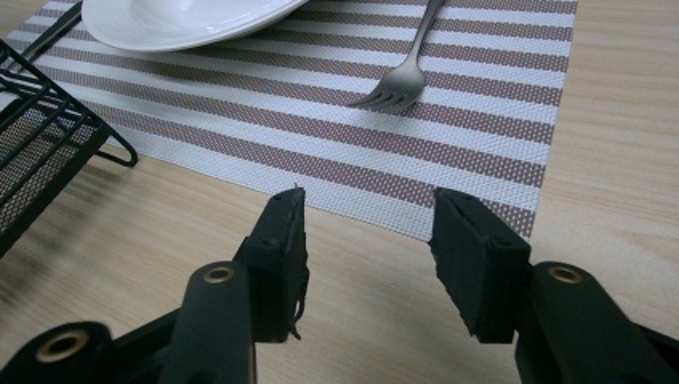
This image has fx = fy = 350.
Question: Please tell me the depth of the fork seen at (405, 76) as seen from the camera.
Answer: 183mm

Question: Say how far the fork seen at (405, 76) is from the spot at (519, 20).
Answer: 74mm

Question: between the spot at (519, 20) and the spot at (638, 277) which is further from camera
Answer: the spot at (519, 20)

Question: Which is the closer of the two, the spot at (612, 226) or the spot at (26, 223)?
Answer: the spot at (612, 226)

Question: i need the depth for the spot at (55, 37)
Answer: 301mm

